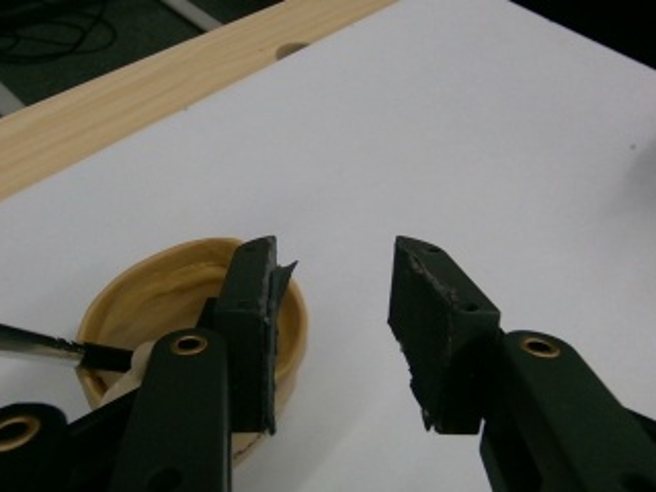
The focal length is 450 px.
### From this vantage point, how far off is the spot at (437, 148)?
roughly 35 cm

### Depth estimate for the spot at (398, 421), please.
roughly 22 cm

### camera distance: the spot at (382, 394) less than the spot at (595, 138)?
yes

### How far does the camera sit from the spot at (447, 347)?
roughly 8 cm

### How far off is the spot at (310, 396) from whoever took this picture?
roughly 22 cm

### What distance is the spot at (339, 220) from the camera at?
roughly 29 cm

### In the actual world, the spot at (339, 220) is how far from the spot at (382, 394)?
roughly 11 cm

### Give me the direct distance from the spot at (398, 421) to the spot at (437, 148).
roughly 21 cm

